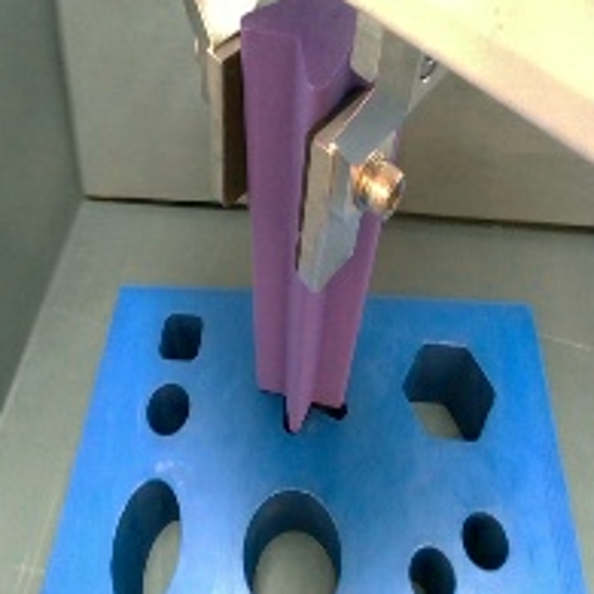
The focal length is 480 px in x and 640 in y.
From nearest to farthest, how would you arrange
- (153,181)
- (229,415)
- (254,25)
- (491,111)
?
(254,25) < (229,415) < (491,111) < (153,181)

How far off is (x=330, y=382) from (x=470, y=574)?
8.1cm

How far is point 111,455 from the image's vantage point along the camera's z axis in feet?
0.729

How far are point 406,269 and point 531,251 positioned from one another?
0.281 ft

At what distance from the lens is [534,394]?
23.6 cm

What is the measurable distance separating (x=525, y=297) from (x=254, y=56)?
26.1cm

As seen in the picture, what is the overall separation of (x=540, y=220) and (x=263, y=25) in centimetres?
28.9

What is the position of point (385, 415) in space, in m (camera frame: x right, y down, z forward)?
(0.042, 0.043, 0.232)

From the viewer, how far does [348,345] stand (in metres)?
0.196

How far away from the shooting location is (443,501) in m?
0.213

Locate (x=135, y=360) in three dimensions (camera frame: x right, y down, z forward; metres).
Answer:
(-0.086, 0.026, 0.247)

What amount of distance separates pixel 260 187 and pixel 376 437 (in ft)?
0.390

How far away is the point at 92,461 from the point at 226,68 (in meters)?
0.163

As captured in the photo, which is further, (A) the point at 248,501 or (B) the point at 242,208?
(B) the point at 242,208

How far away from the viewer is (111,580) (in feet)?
0.645

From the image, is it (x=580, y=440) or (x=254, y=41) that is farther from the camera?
(x=580, y=440)

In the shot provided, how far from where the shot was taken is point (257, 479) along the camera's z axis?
217mm

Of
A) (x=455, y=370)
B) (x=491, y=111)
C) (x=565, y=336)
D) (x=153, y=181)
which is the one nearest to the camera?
(x=455, y=370)

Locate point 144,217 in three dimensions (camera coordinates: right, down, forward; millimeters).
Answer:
(-119, -46, 363)

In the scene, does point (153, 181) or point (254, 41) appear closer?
point (254, 41)

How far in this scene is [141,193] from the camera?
367 millimetres

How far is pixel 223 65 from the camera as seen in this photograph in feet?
0.411

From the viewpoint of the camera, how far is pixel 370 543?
0.204 meters
